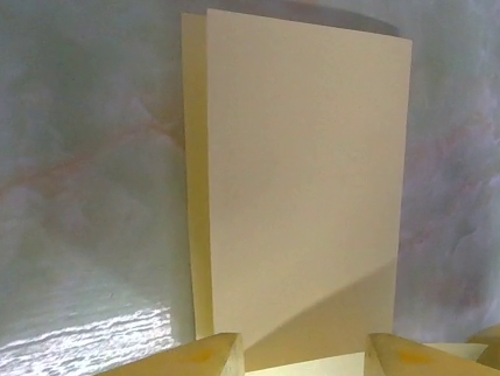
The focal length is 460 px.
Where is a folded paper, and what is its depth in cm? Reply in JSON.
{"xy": [301, 173], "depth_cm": 14.8}
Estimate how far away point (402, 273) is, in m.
0.212
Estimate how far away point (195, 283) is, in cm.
13.1
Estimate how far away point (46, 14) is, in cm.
9.5
